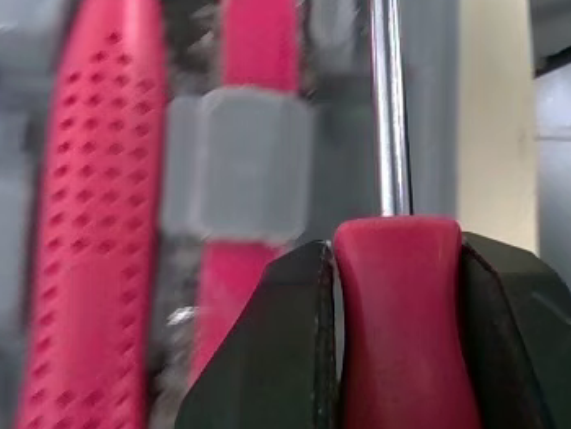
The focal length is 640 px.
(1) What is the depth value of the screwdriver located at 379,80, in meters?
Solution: 0.113 m
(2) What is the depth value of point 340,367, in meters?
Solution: 0.087 m
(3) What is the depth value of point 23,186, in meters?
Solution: 0.129 m
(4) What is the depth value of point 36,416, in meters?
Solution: 0.115 m
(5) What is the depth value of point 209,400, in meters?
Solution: 0.064 m
